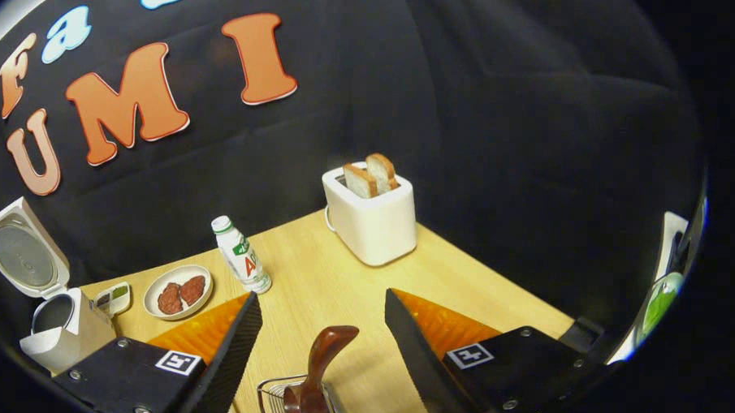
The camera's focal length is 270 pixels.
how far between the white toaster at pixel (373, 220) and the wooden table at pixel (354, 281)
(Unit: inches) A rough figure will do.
approximately 6 inches
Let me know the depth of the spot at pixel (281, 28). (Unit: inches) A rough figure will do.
approximately 20 inches
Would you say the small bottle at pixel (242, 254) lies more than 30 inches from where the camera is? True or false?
false
